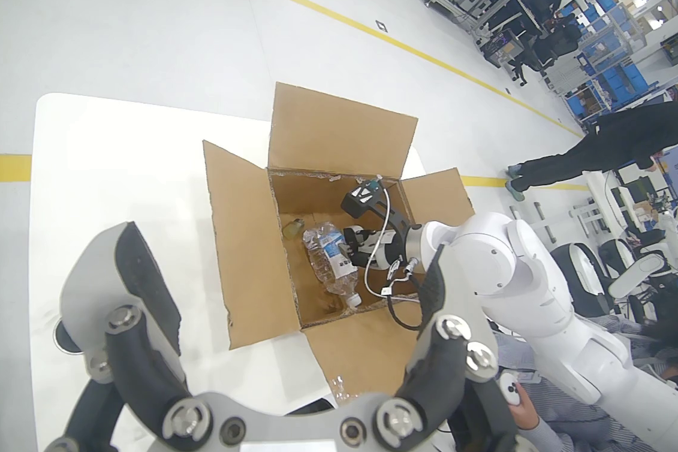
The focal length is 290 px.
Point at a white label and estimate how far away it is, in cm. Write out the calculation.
Location: (331, 248)
Opposite edges: (328, 235), (346, 274)
Span in pixels = sqrt((346 - 328)**2 + (274 - 235)**2) = 43 px
True span ~ 8.4 cm
Depth = focal length * true span / span in pixels = 290 * 8.4 / 43 = 56.7 cm
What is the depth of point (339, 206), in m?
0.641
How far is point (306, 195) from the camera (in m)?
0.540
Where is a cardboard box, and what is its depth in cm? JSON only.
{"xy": [326, 140], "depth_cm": 45.2}
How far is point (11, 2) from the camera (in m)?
1.018
